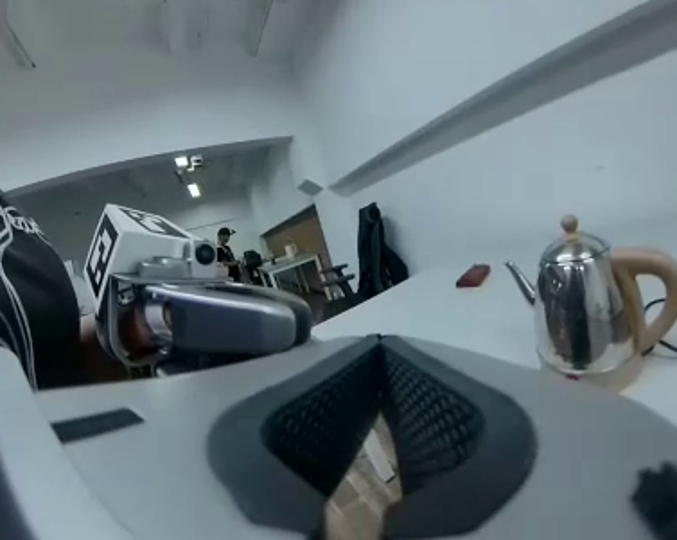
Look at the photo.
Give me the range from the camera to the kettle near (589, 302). 0.24 m.
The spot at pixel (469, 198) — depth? 1.34 m.
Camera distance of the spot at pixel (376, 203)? 1.94 m.
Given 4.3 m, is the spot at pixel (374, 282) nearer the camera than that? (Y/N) Y.
